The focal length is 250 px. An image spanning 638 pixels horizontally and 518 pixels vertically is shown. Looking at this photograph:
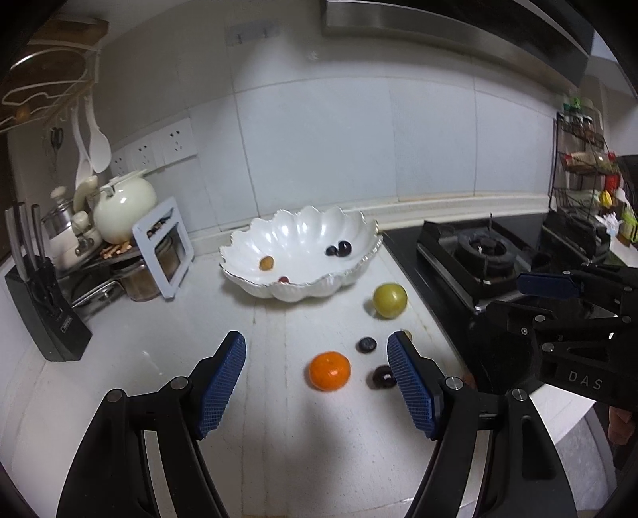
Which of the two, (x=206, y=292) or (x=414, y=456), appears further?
(x=206, y=292)

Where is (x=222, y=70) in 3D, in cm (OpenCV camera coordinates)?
(-19.5, -41.8, 35.6)

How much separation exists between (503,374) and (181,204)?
68.3cm

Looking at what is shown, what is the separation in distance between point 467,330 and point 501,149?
0.592 m

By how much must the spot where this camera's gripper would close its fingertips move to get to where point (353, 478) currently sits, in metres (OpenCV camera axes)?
(0.034, 0.154, 0.029)

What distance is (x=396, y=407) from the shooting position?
21.7 centimetres

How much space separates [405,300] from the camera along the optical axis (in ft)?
1.014

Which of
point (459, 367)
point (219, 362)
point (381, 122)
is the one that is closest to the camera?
point (219, 362)

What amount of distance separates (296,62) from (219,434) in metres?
0.630

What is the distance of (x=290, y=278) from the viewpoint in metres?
0.427

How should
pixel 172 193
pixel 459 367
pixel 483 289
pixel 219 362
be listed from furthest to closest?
pixel 172 193 > pixel 483 289 > pixel 459 367 > pixel 219 362

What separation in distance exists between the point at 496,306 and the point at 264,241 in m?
0.442

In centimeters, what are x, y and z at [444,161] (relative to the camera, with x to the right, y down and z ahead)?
(32.8, -27.6, 51.8)

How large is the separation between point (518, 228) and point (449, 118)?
33.4cm

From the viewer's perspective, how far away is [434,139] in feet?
1.588

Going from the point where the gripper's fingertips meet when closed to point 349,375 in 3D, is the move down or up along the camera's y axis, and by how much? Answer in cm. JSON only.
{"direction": "down", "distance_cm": 7.8}

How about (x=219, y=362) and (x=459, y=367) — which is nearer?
(x=219, y=362)

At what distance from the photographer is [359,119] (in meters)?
0.454

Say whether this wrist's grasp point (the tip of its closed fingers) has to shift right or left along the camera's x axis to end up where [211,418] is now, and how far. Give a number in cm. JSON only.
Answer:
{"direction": "left", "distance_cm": 3.6}

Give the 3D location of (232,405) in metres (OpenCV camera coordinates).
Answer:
(-0.096, 0.156, 0.240)

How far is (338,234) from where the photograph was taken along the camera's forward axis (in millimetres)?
507

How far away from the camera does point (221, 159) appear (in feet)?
1.545

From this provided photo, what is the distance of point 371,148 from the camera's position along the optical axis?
1.616 ft

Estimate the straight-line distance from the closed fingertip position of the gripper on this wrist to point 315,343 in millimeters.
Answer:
188

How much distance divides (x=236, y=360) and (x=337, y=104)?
518mm

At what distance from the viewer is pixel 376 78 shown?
0.398 m

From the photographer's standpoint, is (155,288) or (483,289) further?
(155,288)
